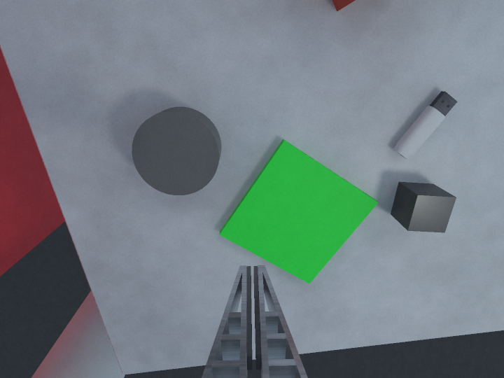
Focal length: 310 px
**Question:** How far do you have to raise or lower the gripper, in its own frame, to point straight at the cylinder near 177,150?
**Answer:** 1.6cm up

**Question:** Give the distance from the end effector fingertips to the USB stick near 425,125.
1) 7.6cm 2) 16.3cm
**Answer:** 2

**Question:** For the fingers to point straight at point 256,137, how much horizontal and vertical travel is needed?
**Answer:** 0.4cm to the right and 1.4cm up

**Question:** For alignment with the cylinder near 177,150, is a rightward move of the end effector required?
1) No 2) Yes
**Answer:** 1

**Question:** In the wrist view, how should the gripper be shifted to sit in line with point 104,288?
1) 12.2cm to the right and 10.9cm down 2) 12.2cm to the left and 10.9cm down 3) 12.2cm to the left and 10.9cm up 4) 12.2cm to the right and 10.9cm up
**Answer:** 2

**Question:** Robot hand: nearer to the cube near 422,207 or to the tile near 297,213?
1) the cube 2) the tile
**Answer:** 2

